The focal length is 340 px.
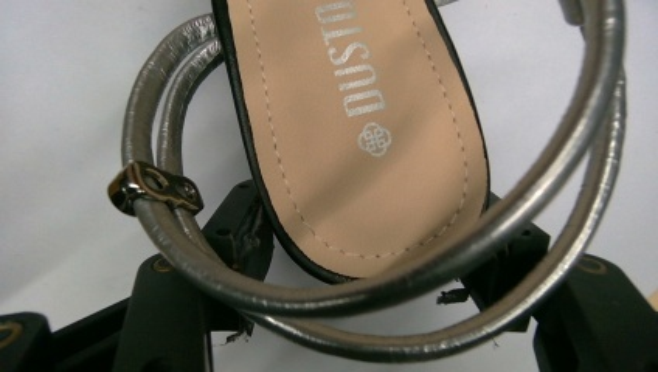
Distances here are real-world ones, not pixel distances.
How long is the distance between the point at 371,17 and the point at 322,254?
55 mm

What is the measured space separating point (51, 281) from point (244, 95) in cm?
9.8

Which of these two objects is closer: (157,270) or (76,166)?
(157,270)

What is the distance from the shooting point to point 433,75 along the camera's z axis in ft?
0.249

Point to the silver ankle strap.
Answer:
(435, 262)

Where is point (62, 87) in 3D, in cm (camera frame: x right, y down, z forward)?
(-9.3, -3.4, 11.7)

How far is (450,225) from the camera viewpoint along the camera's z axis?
0.071 meters

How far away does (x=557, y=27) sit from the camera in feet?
0.451

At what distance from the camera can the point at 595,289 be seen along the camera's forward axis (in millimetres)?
60

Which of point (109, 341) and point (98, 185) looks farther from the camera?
point (98, 185)

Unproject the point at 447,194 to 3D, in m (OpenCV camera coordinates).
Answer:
(0.026, 0.002, 0.072)

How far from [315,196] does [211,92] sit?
7.4cm

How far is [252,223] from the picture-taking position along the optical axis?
0.267 ft

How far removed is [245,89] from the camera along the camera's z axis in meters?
0.074

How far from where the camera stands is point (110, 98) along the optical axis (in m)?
0.118

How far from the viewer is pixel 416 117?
0.244ft
